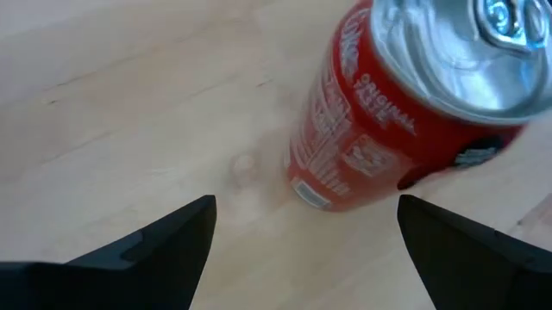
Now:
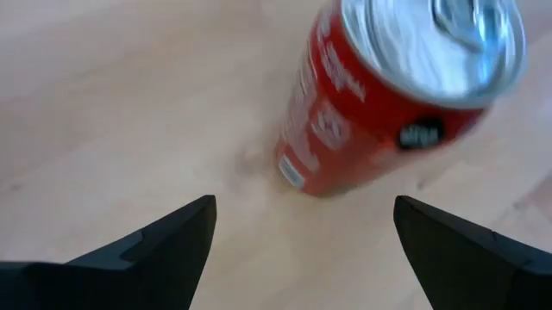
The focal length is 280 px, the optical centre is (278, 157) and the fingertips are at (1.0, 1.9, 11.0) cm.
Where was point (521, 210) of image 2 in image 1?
[526, 227]
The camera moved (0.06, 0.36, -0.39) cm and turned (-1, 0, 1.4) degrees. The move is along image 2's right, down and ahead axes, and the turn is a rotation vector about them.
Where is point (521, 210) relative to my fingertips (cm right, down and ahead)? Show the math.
In image 1: (526, 227)
Lens distortion: small
Without the rotation = (526, 227) rotated by (1, 0, -1.4) degrees = (527, 216)
Shift in x = 527 - 521 = 6 px, too small to triangulate
Depth ≈ 20.7 cm
Right of the camera ≈ 18.2 cm
Down from the camera ≈ 4.0 cm
From the fingertips = (right, down, depth) - fingertips = (18.2, 4.0, 20.7) - (1.0, 1.9, 11.0) = (17.2, 2.1, 9.7) cm
Is that point where the fingertips would close? no
